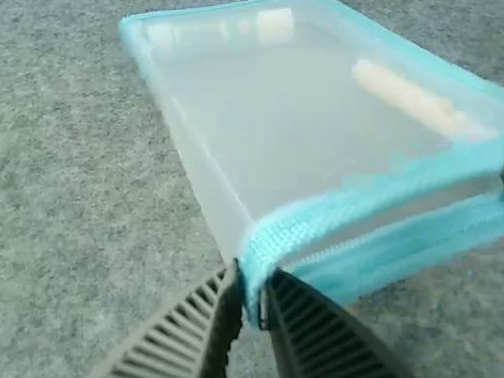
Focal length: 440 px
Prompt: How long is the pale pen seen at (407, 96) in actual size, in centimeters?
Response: 6.5 centimeters.

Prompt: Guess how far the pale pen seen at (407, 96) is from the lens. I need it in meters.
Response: 0.221 meters.

